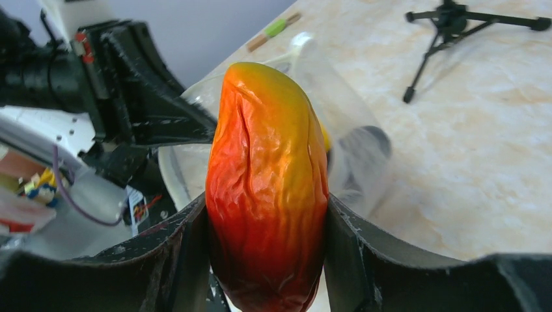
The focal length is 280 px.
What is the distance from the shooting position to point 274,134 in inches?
4.21

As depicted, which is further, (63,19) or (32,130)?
(32,130)

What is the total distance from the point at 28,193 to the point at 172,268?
83.7 centimetres

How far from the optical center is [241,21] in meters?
0.75

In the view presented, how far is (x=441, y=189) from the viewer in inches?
12.80

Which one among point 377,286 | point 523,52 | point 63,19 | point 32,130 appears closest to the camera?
point 377,286

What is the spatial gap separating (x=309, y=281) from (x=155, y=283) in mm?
66

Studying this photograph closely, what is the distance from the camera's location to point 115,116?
0.779 feet

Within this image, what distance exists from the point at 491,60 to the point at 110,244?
2.309ft

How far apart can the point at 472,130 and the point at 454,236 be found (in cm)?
13.8

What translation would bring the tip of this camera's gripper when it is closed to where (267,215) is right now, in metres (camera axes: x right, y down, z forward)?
(0.001, 0.001, -0.044)

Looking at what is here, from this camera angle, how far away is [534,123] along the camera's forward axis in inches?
12.47

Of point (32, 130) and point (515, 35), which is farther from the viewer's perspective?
point (32, 130)

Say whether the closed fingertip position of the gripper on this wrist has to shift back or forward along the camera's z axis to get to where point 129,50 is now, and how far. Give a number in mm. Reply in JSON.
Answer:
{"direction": "forward", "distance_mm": 66}

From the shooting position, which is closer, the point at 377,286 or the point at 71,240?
the point at 377,286

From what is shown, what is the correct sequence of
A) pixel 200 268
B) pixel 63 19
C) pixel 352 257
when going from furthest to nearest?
pixel 63 19 → pixel 200 268 → pixel 352 257

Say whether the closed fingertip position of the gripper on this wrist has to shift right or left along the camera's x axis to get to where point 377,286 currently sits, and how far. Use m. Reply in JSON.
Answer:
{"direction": "right", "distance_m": 0.028}

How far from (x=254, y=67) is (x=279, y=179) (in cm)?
4.9

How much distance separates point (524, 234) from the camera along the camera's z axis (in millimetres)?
269

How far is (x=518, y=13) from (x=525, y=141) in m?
0.22

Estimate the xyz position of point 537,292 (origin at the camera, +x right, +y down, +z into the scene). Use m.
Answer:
(0.029, 0.015, 0.031)

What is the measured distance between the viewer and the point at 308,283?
112mm

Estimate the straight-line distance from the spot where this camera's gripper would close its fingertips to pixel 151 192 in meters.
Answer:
0.46

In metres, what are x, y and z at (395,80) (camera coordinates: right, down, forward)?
(0.187, -0.121, 0.438)

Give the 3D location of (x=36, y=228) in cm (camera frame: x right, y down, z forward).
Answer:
(-57.7, 17.0, 66.8)

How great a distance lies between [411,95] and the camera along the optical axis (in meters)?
0.40

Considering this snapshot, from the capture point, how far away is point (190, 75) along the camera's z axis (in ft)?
2.54
